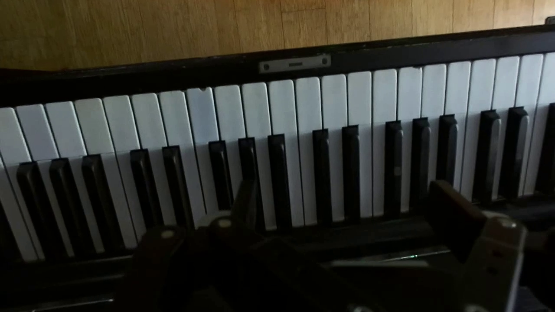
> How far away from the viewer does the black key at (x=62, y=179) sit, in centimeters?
27.9cm.
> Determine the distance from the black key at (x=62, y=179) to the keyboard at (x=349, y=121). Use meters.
0.261m.
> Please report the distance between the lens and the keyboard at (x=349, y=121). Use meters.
0.297m.
